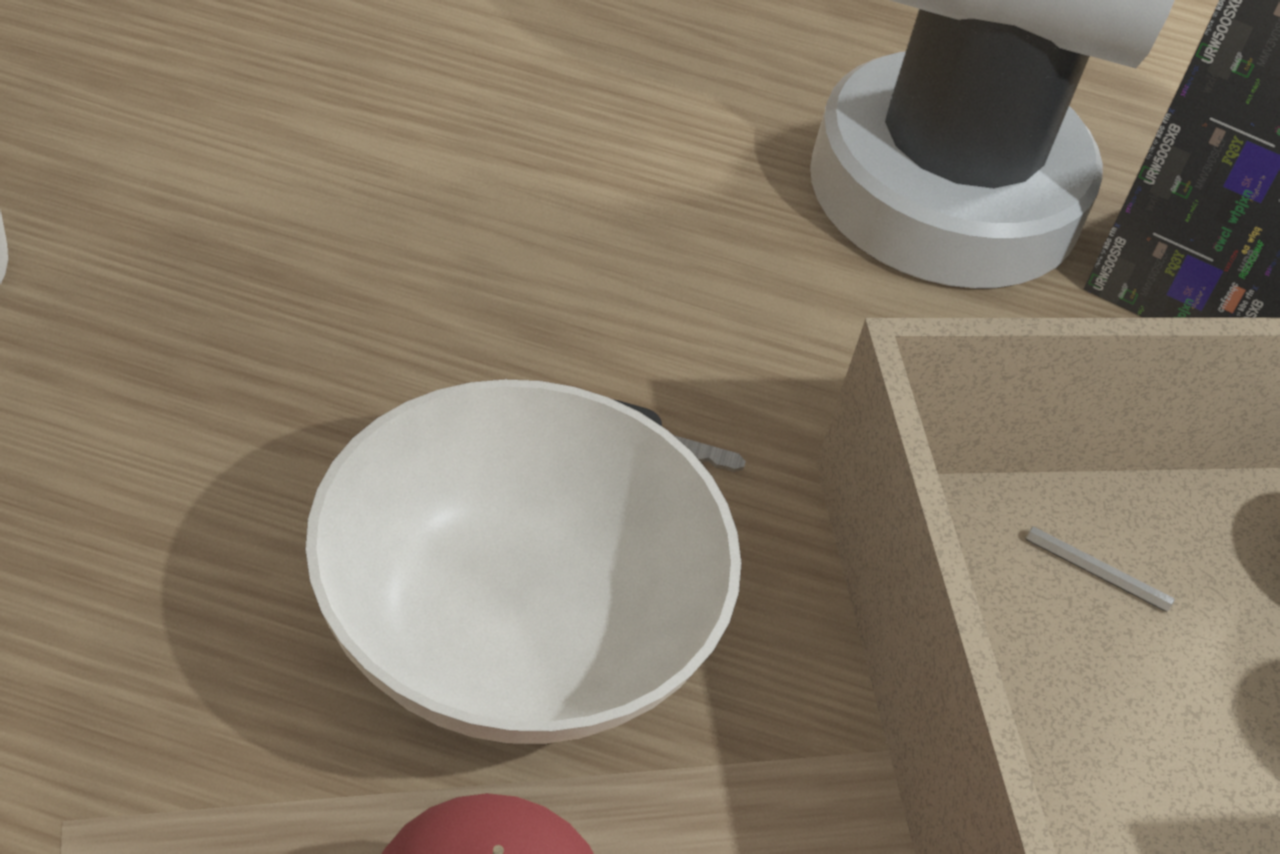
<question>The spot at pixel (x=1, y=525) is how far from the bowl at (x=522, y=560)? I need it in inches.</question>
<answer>My estimate is 6.6 inches.</answer>
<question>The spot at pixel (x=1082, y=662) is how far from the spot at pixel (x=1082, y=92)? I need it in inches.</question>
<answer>My estimate is 12.6 inches.</answer>
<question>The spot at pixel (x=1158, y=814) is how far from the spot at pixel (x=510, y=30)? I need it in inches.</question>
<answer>My estimate is 16.8 inches.</answer>
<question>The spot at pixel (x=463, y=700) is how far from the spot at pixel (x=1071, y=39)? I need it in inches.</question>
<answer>My estimate is 12.5 inches.</answer>
